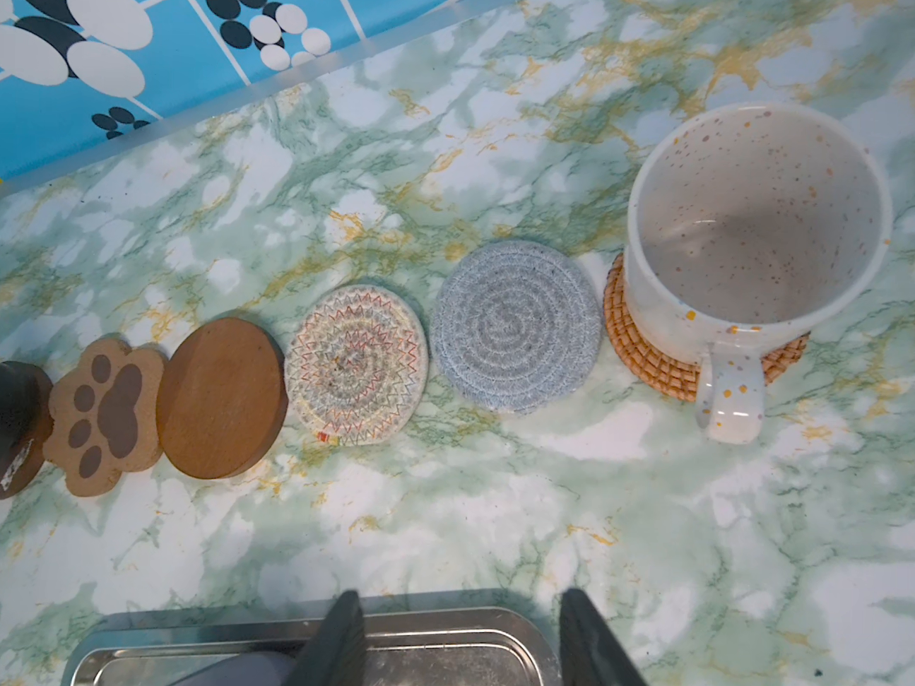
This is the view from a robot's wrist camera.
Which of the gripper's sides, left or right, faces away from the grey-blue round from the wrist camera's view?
left
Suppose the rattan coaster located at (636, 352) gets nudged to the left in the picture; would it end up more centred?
yes
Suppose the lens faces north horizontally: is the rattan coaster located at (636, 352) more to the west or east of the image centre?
east
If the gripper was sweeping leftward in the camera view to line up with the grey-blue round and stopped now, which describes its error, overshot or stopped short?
overshot
